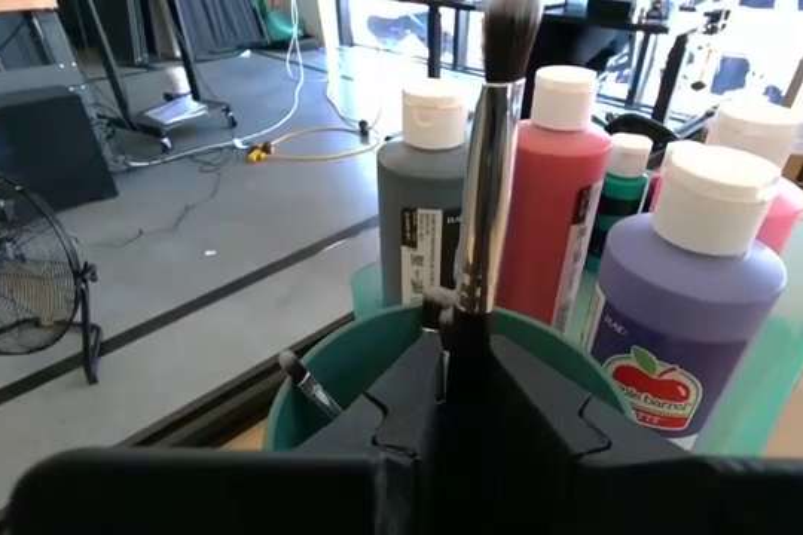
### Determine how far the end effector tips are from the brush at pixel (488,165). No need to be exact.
It measures 2 in.

